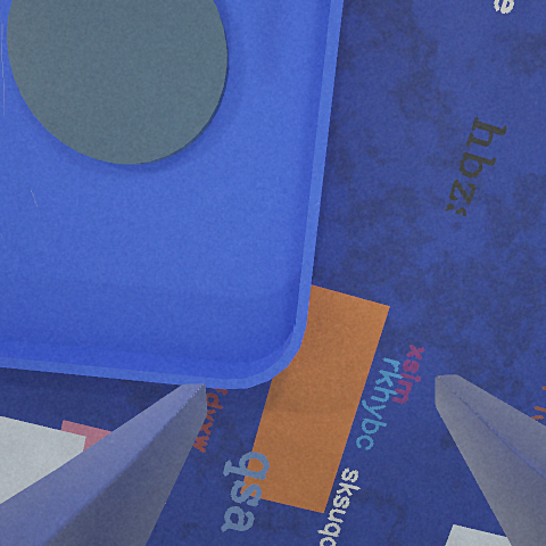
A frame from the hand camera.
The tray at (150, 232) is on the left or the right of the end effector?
Left

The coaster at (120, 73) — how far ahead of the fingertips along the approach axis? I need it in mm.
51 mm

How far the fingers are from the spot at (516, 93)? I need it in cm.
15.5 cm

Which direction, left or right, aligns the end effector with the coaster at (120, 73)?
Left

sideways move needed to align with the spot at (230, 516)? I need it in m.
Left: 0.047 m

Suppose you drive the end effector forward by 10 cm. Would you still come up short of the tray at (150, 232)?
No

